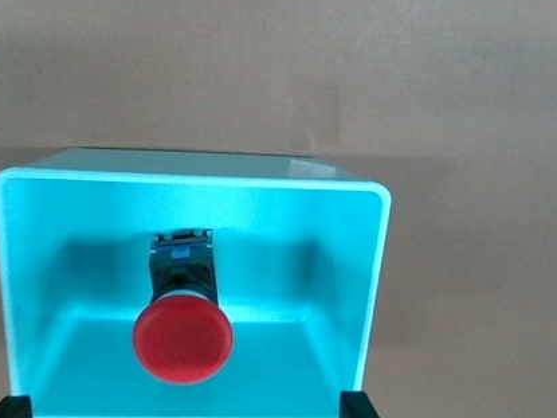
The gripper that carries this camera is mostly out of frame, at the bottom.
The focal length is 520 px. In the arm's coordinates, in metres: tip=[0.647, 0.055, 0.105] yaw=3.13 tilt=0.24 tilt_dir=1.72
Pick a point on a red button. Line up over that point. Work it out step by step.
Red button: pixel (183, 336)
Going straight down, the gripper lands at: (190, 346)
Error right in the image ≈ -0.003 m
Error up in the image ≈ 0.005 m
Image right, in the arm's axes = (cos(yaw), sin(yaw)) = (cos(3.13), sin(3.13)) = (-1.000, 0.012)
Image up, in the arm's axes = (-sin(yaw), cos(yaw)) = (-0.012, -1.000)
Move = error right × image right + error up × image up = -0.003 × (-1.000, 0.012) + 0.005 × (-0.012, -1.000) = (0.003, -0.005) m
Target = tip + move = (0.647, 0.055) + (0.003, -0.005) = (0.650, 0.050) m
Length of the move = √(0.003² + (-0.005)²) = 0.006 m
Lined up before the move (within 0.02 m)? 0.006 < 0.02, so yes
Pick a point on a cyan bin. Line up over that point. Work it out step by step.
Cyan bin: pixel (191, 196)
Going straight down, the gripper lands at: (190, 346)
Error right in the image ≈ 0.000 m
Error up in the image ≈ 0.034 m
Image right, in the arm's axes = (cos(yaw), sin(yaw)) = (cos(3.13), sin(3.13)) = (-1.000, 0.012)
Image up, in the arm's axes = (-sin(yaw), cos(yaw)) = (-0.012, -1.000)
Move = error right × image right + error up × image up = 0.000 × (-1.000, 0.012) + 0.034 × (-0.012, -1.000) = (0.000, -0.034) m
Target = tip + move = (0.647, 0.055) + (0.000, -0.034) = (0.647, 0.021) m
Length of the move = √(0.000² + (-0.034)²) = 0.034 m
Lined up before the move (within 0.02 m)? 0.034 ≥ 0.02, so no
